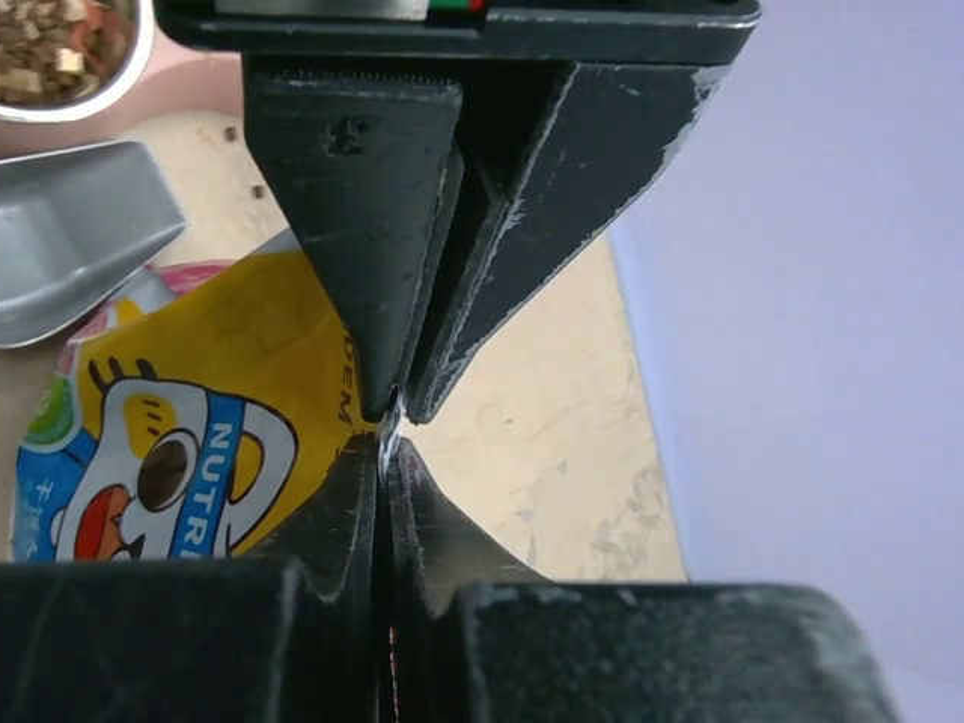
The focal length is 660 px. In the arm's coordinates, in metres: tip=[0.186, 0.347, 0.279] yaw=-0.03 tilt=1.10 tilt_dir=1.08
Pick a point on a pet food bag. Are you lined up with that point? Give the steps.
Pet food bag: at (196, 420)
Spot straight below the gripper: (297, 479)
Offset right in the picture ≈ -0.013 m
Offset up in the picture ≈ 0.016 m
Picture right, in the arm's axes = (cos(yaw), sin(yaw)) = (cos(-0.03), sin(-0.03)) = (1.000, -0.030)
Picture up, in the arm's axes = (-sin(yaw), cos(yaw)) = (0.030, 1.000)
Move = offset right * picture right + offset up * picture up = -0.013 * (1.000, -0.030) + 0.016 * (0.030, 1.000) = (-0.013, 0.016) m
Goal = tip + move = (0.186, 0.347) + (-0.013, 0.016) = (0.173, 0.363) m
Length of the move = sqrt((-0.013)^2 + 0.016^2) = 0.021 m
Lined up (within 0.02 m)? 0.021 >= 0.02, so no
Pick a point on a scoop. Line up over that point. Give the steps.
Scoop: at (27, 232)
Spot straight below the gripper: (297, 479)
Offset right in the picture ≈ -0.023 m
Offset up in the picture ≈ 0.117 m
Picture right, in the arm's axes = (cos(yaw), sin(yaw)) = (cos(-0.03), sin(-0.03)) = (1.000, -0.030)
Picture up, in the arm's axes = (-sin(yaw), cos(yaw)) = (0.030, 1.000)
Move = offset right * picture right + offset up * picture up = -0.023 * (1.000, -0.030) + 0.117 * (0.030, 1.000) = (-0.019, 0.118) m
Goal = tip + move = (0.186, 0.347) + (-0.019, 0.118) = (0.167, 0.465) m
Length of the move = sqrt((-0.019)^2 + 0.118^2) = 0.120 m
Lined up to begin with (within 0.02 m)? 0.120 >= 0.02, so no
